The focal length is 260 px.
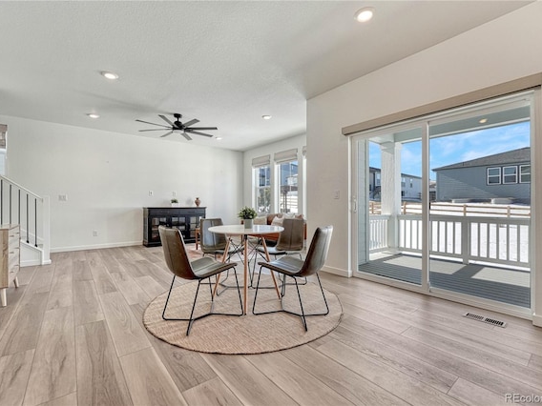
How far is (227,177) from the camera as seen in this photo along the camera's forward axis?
7742 millimetres

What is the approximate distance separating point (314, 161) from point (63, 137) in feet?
17.1

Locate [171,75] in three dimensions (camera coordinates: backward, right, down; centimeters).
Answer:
(-325, -129, -164)

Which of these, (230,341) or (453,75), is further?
(453,75)

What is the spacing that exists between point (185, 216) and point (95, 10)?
478 cm

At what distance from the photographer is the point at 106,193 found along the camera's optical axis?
18.7ft

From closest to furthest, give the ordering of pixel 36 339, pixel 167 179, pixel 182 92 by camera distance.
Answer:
pixel 36 339 → pixel 182 92 → pixel 167 179

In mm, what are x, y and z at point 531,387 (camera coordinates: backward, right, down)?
(-1475, 1433, 1021)

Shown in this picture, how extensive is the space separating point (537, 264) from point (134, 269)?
4.67 metres

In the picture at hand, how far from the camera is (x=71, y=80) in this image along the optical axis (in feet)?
10.8

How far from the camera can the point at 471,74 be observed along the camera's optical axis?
2.54 metres

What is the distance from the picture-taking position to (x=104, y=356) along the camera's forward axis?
1.66 meters

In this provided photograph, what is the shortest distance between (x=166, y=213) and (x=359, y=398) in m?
5.66

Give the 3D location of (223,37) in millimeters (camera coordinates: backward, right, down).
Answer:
(-2501, -470, -1625)

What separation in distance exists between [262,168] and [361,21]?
211 inches

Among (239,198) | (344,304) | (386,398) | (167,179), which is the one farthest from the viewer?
(239,198)

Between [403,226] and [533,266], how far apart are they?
1.28 metres

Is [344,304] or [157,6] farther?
[344,304]

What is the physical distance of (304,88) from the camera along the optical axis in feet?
12.1

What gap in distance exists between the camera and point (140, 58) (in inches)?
112

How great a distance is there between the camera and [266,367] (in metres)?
1.60

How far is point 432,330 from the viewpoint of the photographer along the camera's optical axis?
2105 mm

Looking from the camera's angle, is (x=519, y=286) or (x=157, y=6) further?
(x=519, y=286)
